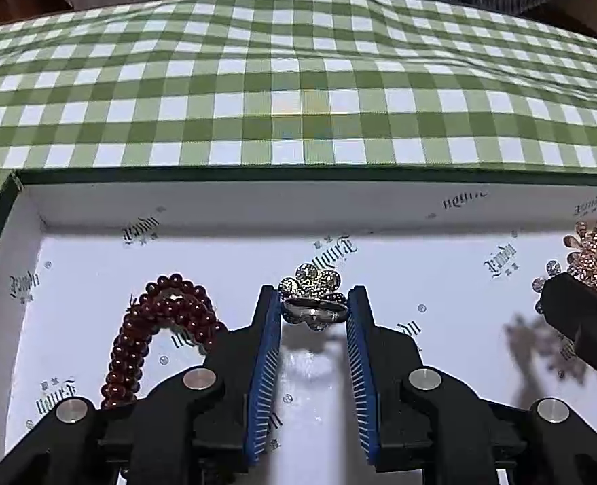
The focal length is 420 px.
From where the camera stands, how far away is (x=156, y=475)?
0.057 meters

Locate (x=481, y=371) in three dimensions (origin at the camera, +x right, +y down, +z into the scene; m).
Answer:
(0.065, 0.048, 0.137)

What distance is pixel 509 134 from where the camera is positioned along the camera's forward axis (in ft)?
0.631

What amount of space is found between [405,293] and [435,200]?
37 millimetres

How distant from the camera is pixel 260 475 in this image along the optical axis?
0.386ft

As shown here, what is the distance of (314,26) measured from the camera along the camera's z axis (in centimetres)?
25.9

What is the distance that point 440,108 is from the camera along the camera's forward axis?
0.638ft

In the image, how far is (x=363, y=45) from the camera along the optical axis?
0.834 feet

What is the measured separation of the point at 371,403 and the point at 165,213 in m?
0.106

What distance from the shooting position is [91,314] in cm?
14.1

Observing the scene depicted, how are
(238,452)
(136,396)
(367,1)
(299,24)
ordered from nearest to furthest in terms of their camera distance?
(238,452) → (136,396) → (299,24) → (367,1)

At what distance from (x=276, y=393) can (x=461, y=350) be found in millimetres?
68

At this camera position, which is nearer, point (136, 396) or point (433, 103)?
point (136, 396)

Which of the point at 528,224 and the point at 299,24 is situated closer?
the point at 528,224

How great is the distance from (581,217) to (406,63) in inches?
4.94

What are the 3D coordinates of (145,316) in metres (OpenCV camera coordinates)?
(-0.052, 0.026, 0.136)

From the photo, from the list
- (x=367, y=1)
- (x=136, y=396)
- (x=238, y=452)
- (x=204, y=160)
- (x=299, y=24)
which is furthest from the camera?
(x=367, y=1)

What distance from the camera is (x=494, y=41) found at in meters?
0.292

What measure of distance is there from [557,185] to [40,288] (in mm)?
214

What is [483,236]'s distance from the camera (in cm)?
16.6

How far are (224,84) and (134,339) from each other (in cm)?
13.4

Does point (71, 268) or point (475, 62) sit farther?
point (475, 62)

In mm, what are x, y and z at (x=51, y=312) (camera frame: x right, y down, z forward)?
(-95, 29, 139)
